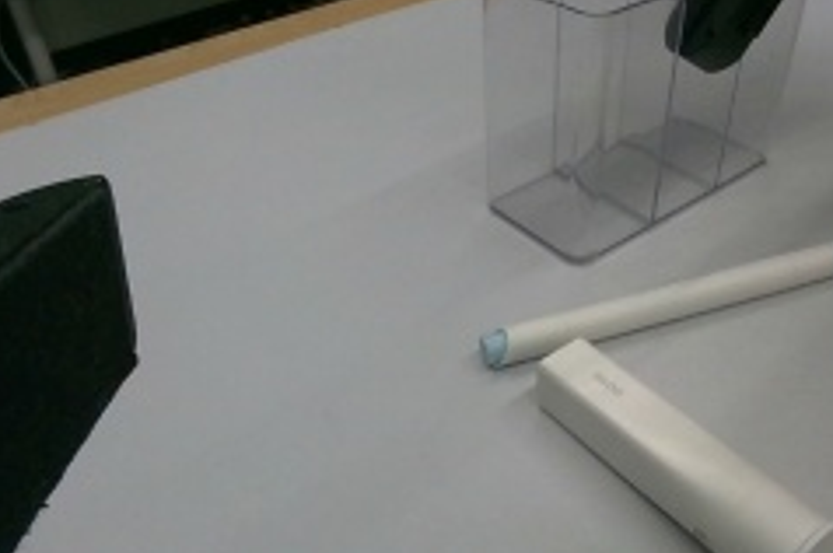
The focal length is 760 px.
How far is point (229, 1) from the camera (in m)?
1.862
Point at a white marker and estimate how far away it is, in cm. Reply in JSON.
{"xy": [523, 341], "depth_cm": 25.7}
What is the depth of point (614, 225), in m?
0.302
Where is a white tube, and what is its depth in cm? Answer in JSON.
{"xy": [761, 530], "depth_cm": 18.3}
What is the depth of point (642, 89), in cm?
26.9
